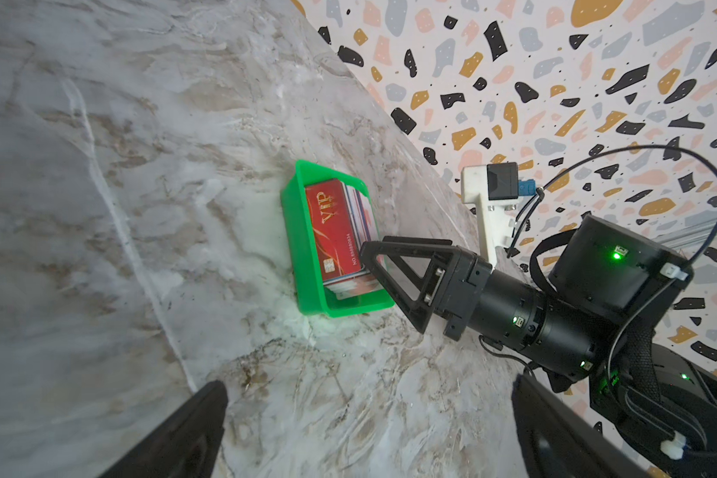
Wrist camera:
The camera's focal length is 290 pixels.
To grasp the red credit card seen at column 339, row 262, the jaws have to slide left.
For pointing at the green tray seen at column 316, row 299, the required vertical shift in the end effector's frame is down.
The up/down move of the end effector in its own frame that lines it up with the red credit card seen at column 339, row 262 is 51 millimetres down.
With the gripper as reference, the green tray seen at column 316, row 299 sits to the left.
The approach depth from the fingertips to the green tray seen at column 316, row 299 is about 124 millimetres.
